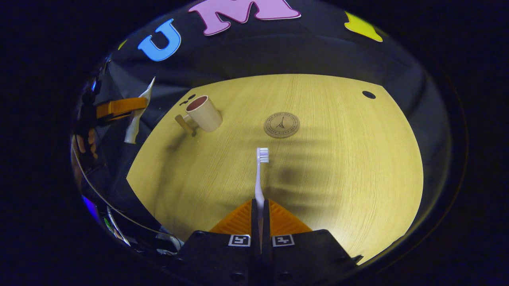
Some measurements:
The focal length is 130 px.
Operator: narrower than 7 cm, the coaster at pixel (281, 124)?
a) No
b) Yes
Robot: a) No
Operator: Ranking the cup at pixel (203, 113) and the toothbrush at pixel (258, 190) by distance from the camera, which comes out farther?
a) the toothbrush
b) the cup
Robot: b) the cup
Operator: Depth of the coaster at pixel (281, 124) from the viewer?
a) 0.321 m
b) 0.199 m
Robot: a) 0.321 m
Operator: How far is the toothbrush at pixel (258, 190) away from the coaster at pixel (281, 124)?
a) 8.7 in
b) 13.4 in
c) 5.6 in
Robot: a) 8.7 in
